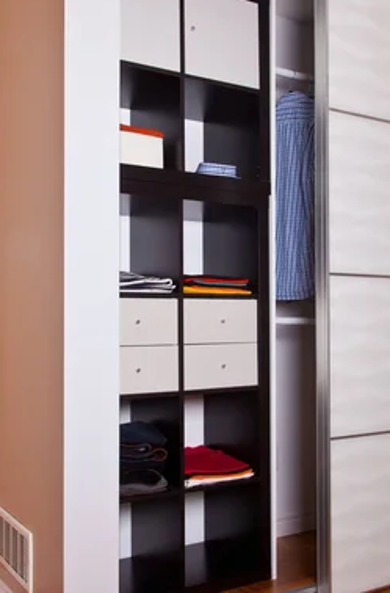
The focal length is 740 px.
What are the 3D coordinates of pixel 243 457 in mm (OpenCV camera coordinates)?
(179, 595, 2825)

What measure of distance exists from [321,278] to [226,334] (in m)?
0.40

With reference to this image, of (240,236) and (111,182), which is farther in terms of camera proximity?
(240,236)

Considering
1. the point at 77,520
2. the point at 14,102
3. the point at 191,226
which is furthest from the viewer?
the point at 191,226

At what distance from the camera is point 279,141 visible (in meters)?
2.92

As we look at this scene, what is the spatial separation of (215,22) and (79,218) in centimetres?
102

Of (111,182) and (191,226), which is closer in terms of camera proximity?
(111,182)

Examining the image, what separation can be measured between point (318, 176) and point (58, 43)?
1.07 m

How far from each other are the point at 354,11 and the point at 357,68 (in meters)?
0.21

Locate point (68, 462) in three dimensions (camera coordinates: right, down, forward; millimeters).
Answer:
(-351, 455, 2075)

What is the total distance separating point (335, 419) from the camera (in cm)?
266

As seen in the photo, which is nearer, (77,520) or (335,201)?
(77,520)

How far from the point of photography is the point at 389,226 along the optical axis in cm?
283

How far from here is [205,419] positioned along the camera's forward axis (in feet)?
9.88

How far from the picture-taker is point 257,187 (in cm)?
270

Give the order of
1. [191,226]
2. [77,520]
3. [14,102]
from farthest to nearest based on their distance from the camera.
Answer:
[191,226] → [14,102] → [77,520]

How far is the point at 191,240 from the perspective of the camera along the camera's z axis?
9.80 feet

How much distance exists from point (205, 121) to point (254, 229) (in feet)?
1.77

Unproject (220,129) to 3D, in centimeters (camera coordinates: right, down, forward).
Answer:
(10, -67, 294)

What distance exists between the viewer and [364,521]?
9.01 feet

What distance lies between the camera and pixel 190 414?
2.99 metres

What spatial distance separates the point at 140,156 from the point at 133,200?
0.49 feet

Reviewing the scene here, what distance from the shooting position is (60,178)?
2096 millimetres
